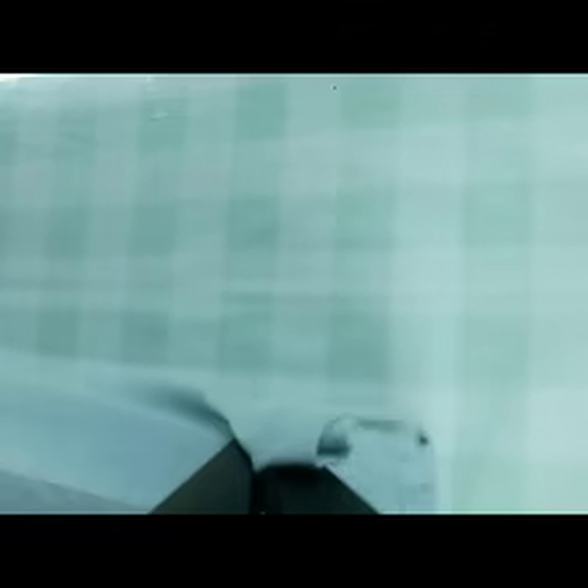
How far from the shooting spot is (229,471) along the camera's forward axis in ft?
0.51
